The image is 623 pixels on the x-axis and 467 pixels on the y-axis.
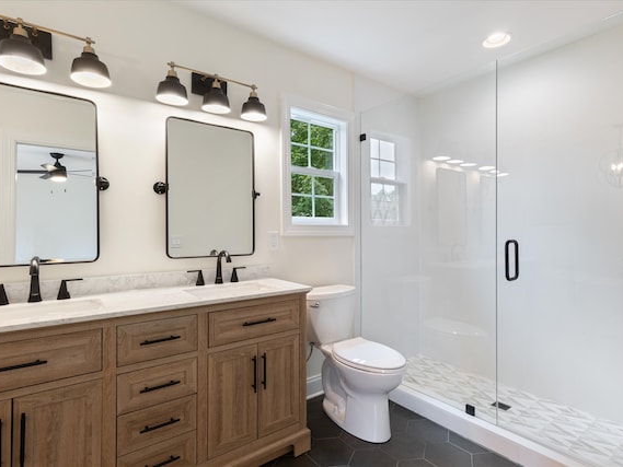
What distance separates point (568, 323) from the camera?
2336 millimetres

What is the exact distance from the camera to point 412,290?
3.13 m

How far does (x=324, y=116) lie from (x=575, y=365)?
2.60 m

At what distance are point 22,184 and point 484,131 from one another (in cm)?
310

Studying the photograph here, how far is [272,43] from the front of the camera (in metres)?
2.35

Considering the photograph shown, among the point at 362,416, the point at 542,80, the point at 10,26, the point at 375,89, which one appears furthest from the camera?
the point at 375,89

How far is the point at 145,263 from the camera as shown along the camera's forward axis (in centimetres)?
188

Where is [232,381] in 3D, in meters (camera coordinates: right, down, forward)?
(-0.39, 0.73, 1.64)

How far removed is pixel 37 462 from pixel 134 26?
2.06 meters

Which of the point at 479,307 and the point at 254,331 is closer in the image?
the point at 254,331

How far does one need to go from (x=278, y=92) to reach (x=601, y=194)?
2321mm

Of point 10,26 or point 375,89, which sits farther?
point 375,89

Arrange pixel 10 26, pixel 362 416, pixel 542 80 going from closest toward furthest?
1. pixel 10 26
2. pixel 362 416
3. pixel 542 80

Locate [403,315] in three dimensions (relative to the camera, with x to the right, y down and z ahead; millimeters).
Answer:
(863, 767, 3065)

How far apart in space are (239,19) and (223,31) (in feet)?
0.43

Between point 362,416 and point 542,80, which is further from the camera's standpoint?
point 542,80

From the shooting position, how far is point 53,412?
1.23 metres

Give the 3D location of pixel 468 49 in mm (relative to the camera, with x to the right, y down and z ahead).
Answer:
(1183, -1388, 2458)

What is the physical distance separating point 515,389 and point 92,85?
3.43 metres

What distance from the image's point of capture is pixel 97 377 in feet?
4.31

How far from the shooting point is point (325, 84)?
2640mm

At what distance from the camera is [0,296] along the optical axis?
1.49m

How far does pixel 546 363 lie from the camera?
2.42m
